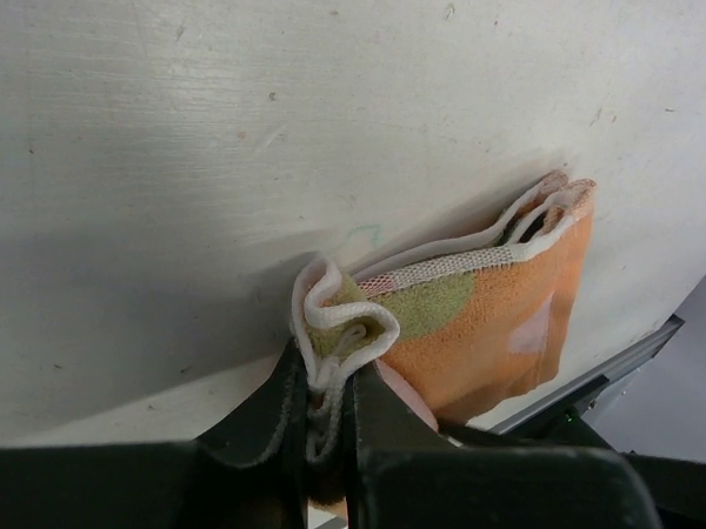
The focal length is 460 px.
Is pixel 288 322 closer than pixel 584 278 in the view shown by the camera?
Yes

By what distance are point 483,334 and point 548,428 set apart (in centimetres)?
34.1

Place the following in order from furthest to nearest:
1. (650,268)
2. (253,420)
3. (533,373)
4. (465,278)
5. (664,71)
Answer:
(650,268) > (533,373) > (664,71) > (465,278) > (253,420)

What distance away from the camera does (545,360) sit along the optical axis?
22.7 cm

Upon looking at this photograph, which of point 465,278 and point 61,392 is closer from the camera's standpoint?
point 61,392

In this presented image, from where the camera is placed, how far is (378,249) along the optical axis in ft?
0.48

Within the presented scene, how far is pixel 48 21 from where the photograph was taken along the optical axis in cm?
6.8

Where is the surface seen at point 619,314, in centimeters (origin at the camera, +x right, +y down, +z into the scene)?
(23.4, 4.4, 39.6)

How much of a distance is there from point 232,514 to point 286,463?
0.03m

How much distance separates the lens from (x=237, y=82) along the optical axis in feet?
0.29

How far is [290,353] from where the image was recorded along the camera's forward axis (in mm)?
126

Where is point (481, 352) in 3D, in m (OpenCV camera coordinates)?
(0.053, 0.036, 0.187)

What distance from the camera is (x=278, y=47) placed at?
0.09 meters

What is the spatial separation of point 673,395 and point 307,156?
755mm

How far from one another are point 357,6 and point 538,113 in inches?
3.23

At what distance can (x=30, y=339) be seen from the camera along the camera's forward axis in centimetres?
9.7

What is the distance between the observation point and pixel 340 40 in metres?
0.10

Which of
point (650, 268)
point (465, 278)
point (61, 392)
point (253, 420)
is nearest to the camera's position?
point (253, 420)

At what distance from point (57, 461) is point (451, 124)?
120mm

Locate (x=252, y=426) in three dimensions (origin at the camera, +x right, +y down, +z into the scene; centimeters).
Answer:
(-1.8, 2.8, 8.0)

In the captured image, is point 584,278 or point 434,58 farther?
point 584,278

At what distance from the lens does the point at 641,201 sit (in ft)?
0.83

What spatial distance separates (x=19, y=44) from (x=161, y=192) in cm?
3.3
